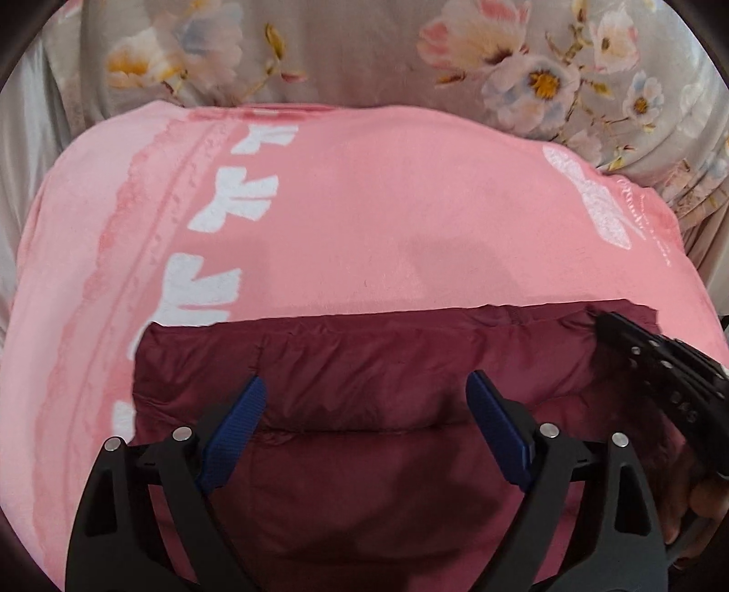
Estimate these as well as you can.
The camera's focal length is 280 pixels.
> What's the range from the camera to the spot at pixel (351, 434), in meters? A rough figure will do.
around 0.13 meters
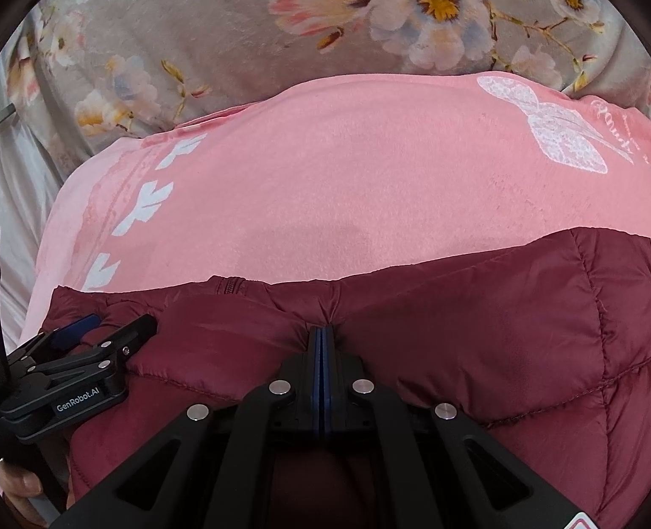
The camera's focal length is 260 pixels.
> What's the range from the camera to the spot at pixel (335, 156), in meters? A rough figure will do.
around 0.25 meters
